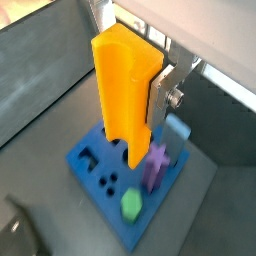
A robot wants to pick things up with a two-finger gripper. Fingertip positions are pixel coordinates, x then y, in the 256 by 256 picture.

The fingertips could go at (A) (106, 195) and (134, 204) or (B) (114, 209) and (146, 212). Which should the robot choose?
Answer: B

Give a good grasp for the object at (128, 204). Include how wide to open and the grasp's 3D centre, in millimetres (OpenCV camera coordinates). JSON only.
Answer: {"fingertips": [[116, 203], [145, 212]], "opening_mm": 61, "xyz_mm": [12, 126, 326]}

